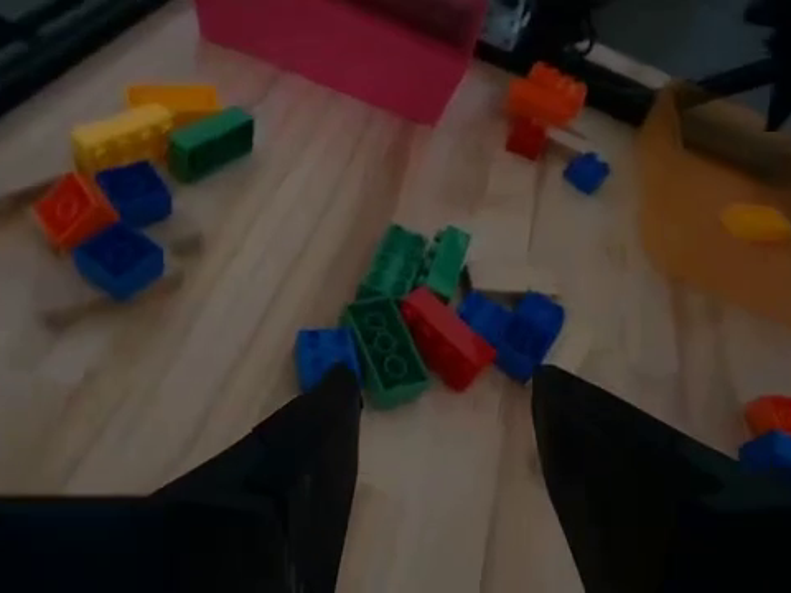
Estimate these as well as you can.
Relative to the gripper, is the blue studded plastic brick at pixel (121,261) positioned on the left or the right in this image? -> Left
Which side of the frame must the tan wooden block at pixel (68,297) be shifted toward so it is in line with the gripper? -> Right
